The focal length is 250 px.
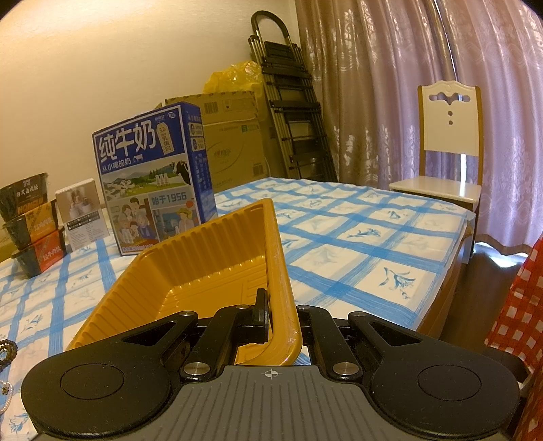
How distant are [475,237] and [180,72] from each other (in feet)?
6.499

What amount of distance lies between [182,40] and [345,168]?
138.9 centimetres

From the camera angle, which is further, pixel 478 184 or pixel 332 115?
pixel 332 115

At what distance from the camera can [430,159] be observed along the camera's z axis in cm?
115.8

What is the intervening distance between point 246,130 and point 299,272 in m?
0.783

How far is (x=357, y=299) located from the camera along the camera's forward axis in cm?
26.6

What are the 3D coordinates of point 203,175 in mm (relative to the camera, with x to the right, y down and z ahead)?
(-128, -113, 459)

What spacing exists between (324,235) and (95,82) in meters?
1.351

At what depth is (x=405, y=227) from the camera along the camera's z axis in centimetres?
42.2

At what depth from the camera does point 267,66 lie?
4.518 ft

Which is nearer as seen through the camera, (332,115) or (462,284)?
(462,284)

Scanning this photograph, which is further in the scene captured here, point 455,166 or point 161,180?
point 455,166

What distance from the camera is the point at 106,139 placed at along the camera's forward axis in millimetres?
399

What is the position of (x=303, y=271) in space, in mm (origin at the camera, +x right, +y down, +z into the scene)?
(45, 51, 343)

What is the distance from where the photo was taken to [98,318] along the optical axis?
0.183 m

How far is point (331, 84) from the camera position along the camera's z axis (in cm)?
151.4

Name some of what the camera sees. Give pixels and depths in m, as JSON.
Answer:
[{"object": "white chair", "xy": [448, 149], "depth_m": 1.010}]

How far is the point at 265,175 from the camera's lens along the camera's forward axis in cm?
107.8
